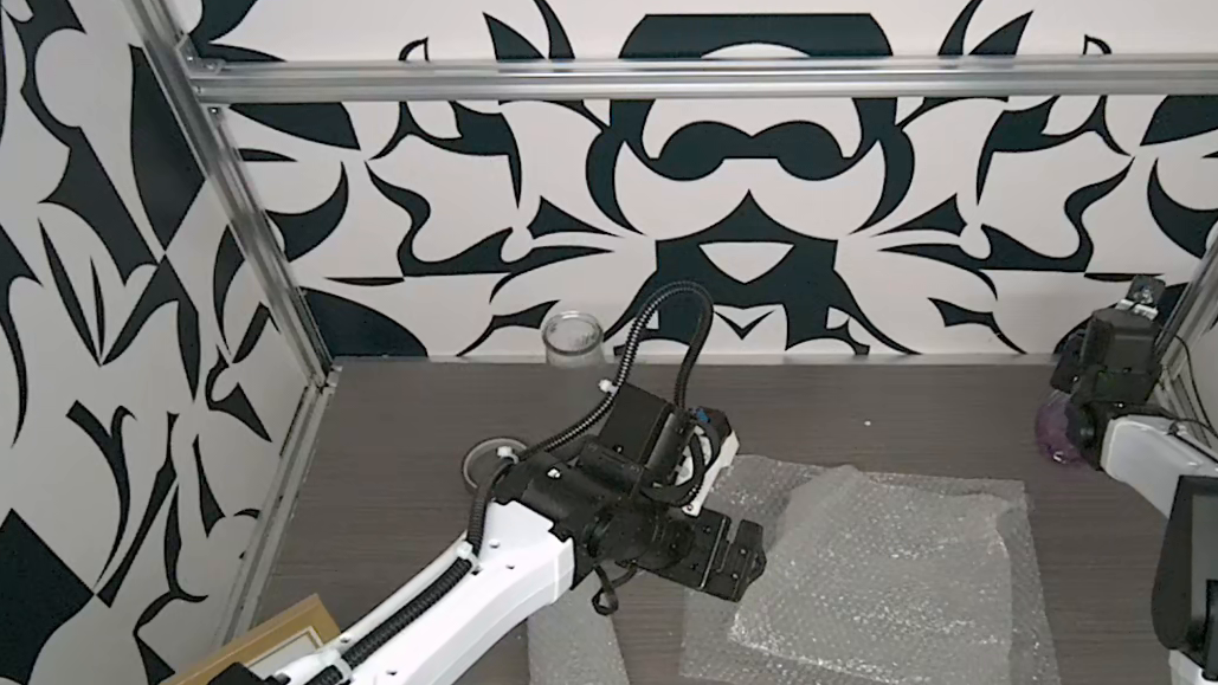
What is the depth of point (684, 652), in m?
0.940
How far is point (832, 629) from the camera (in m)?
0.962
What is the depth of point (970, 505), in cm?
103.9
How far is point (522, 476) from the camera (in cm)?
59.3
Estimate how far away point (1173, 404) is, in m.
1.253
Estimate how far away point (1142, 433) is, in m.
0.773
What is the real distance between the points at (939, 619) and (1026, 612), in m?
0.097
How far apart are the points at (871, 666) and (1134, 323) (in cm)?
42.5
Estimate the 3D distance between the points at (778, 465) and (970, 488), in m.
0.234
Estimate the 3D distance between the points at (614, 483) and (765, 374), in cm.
62.9
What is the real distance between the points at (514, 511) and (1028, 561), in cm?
65.7
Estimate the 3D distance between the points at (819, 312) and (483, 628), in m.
0.805
